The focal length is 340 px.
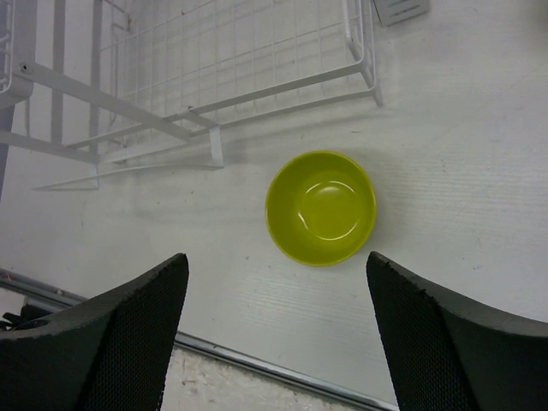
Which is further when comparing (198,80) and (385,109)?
(198,80)

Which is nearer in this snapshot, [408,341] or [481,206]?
[408,341]

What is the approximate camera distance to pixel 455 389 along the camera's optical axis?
7.6cm

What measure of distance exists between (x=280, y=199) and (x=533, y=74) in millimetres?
261

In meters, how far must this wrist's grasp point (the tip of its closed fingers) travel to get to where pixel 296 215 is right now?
0.221

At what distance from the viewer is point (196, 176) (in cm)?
45.7

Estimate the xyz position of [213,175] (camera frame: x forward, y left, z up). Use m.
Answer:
(0.445, 0.089, 0.046)

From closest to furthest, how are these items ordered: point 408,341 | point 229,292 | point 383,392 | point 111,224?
point 408,341
point 383,392
point 229,292
point 111,224

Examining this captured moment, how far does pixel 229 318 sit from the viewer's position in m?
0.417

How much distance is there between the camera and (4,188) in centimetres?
66.0

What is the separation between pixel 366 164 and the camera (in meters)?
0.360

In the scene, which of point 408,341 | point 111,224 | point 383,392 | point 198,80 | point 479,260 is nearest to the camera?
point 408,341

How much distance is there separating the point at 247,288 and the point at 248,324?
4.3cm

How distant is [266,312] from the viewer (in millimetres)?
397

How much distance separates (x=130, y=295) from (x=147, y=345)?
0.020 m

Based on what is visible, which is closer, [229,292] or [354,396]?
[354,396]

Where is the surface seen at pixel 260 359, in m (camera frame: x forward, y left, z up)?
(0.394, 0.024, -0.174)

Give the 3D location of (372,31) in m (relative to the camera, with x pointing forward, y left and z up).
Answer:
(0.361, -0.098, 0.194)

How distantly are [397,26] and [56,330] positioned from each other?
40.3 cm

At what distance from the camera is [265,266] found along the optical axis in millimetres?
402

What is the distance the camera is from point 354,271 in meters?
0.357

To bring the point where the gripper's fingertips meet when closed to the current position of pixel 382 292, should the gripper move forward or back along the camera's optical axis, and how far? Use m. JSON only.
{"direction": "back", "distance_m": 0.022}

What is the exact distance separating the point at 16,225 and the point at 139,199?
0.323m

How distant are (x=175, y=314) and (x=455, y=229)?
28.1 cm

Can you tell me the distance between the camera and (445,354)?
79 millimetres

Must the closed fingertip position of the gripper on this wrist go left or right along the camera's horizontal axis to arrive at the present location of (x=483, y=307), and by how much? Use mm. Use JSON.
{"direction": "right", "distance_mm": 52}

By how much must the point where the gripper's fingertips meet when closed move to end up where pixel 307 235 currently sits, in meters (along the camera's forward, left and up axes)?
(0.214, -0.030, -0.009)
